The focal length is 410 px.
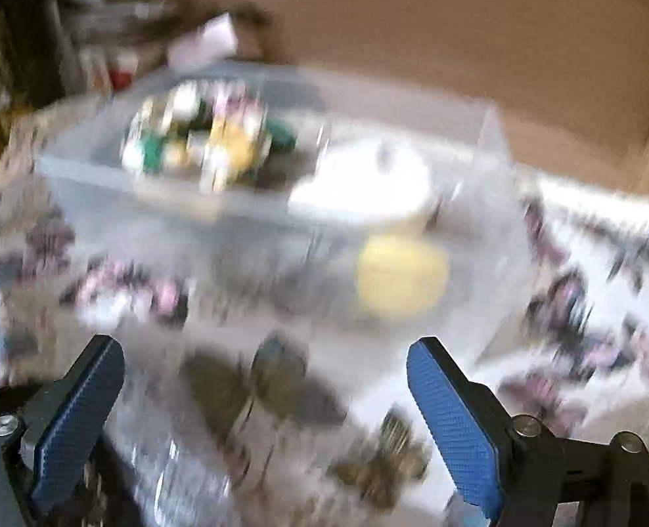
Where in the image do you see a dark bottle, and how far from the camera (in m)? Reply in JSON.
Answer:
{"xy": [6, 0], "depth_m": 0.204}

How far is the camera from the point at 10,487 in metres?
0.046

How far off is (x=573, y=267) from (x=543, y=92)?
200 mm

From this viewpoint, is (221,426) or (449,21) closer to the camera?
(221,426)

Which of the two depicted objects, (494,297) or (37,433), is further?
(494,297)

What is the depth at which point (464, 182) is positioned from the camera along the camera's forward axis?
1.015ft

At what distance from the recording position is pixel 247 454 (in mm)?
154

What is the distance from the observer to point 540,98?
0.341 m

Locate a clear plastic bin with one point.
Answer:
(65, 170)

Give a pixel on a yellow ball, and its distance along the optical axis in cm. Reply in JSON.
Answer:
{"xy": [400, 272], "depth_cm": 16.7}

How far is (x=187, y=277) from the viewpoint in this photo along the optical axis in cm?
21.8

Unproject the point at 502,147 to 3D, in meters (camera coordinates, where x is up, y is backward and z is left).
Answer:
(0.063, -0.209, -0.104)

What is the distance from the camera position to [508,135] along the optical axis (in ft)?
1.236

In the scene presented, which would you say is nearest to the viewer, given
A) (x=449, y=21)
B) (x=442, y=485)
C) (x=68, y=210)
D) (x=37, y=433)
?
(x=37, y=433)

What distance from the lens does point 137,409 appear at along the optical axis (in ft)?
0.525

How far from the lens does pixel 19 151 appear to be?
0.926 feet

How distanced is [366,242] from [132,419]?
4.98 inches

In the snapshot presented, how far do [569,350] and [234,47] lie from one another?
0.345 meters

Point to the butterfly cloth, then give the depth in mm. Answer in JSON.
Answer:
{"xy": [604, 328], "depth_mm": 208}

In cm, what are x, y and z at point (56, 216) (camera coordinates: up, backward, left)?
(3.2, -24.7, 19.3)

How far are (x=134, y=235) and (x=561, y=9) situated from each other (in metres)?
0.405
